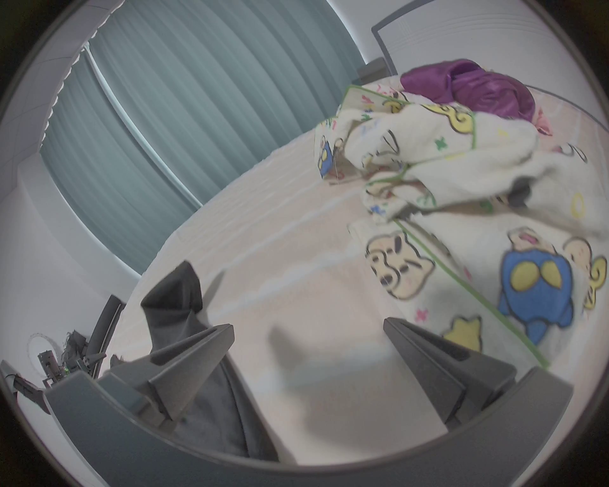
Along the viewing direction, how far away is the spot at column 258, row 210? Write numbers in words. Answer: thirty centimetres
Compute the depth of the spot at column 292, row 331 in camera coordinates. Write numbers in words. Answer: ten centimetres
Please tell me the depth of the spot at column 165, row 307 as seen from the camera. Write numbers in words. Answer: fourteen centimetres
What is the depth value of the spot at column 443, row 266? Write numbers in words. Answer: eight centimetres
